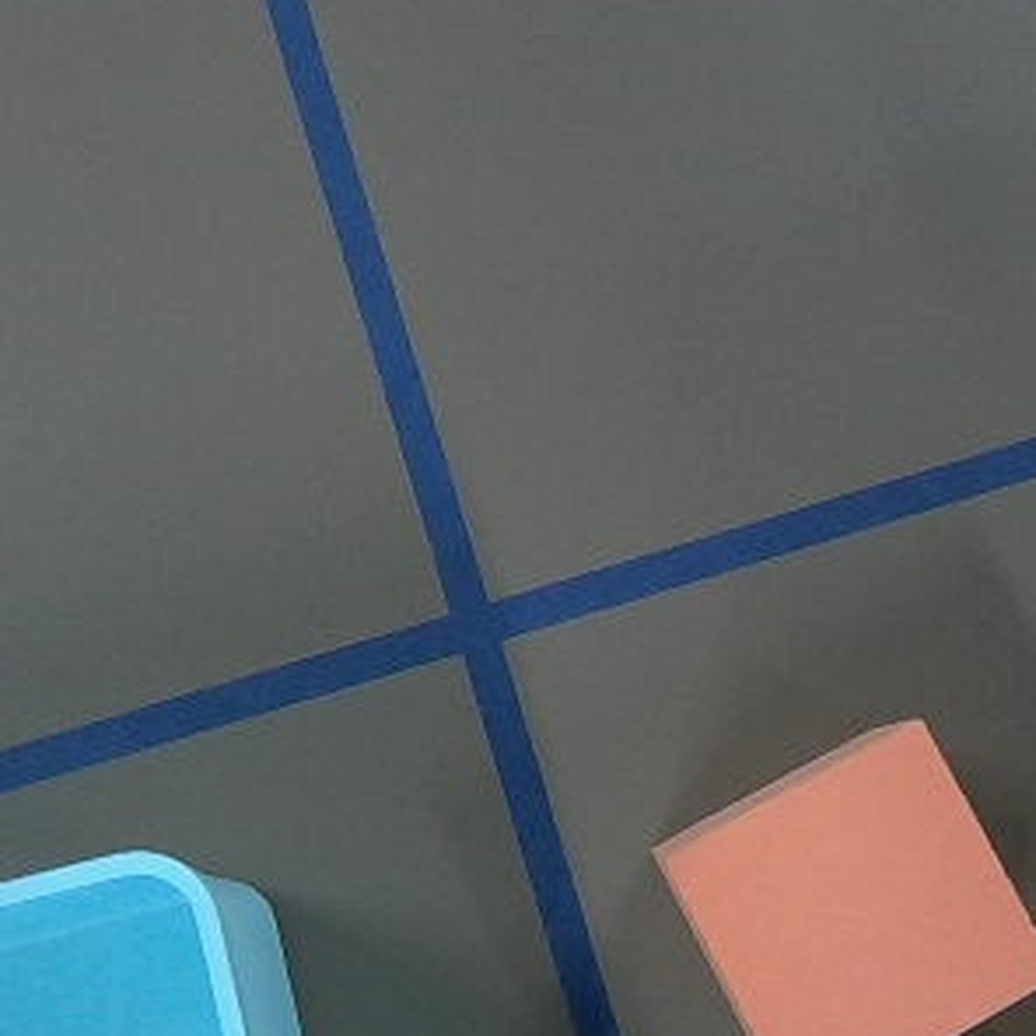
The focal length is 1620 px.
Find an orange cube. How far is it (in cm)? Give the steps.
Position in the image: (862, 922)
Opposite edges: (725, 985), (987, 845)
Size in pixels = √((987 - 725)² + (985 - 845)²) = 297 px
Physical size ≈ 6.2 cm
Depth = focal length · physical size / size in pixels = 1620 · 6.2 / 297 = 33.8 cm
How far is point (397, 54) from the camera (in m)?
0.415
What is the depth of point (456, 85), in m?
0.415
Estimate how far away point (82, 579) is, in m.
0.397
